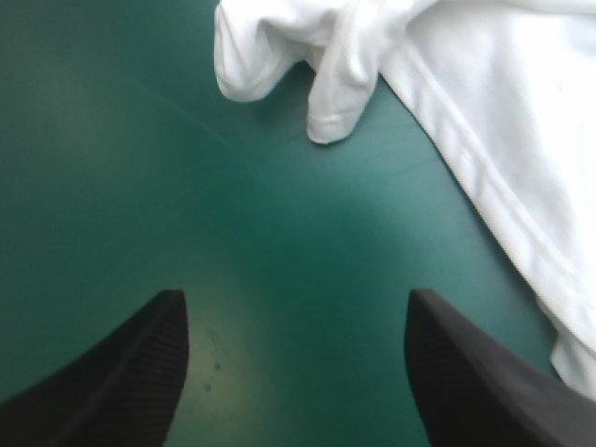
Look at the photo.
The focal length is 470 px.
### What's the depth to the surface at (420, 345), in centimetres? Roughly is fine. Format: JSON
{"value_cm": 11}

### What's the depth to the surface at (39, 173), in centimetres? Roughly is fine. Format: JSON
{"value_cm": 29}

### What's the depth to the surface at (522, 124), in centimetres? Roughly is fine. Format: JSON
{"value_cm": 24}

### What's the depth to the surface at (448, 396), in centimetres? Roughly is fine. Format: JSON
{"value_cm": 9}

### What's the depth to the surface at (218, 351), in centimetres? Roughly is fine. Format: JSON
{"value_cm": 29}

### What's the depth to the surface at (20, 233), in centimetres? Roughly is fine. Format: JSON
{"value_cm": 30}

